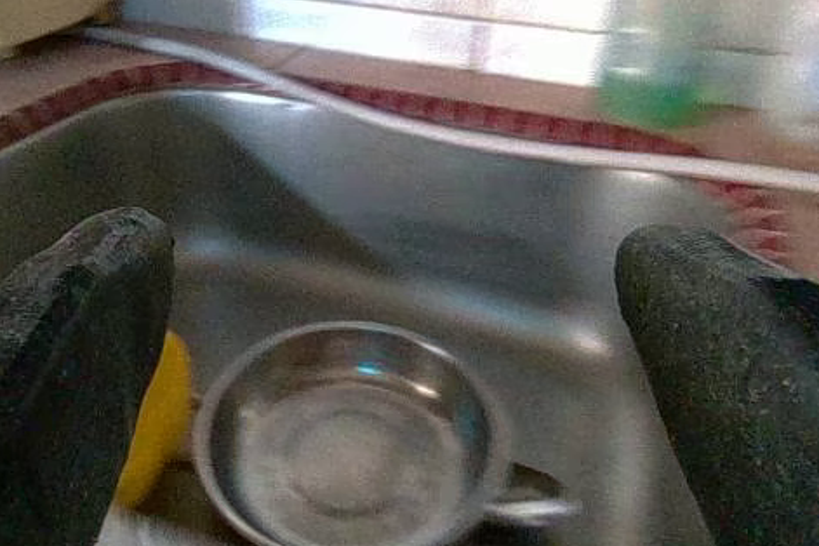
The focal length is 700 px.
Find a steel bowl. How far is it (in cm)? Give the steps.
Position in the image: (352, 447)
Endpoints: (208, 492), (495, 402)
Size in pixels = sqrt((495 - 208)^2 + (492 - 402)^2) = 301 px
Real size ≈ 15.8 cm
Depth = focal length * real size / size in pixels = 700 * 15.8 / 301 = 36.7 cm
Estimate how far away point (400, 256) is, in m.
0.481
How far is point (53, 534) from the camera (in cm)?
6.5
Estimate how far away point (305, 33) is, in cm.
54.1
